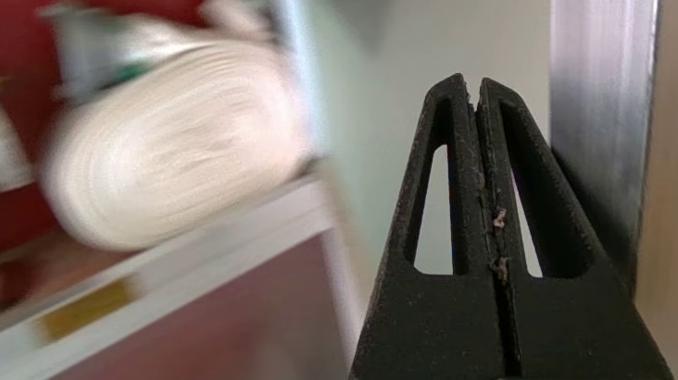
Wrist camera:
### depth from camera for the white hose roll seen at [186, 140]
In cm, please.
Around 67.7cm.

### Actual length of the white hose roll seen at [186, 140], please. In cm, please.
Around 27.4cm.

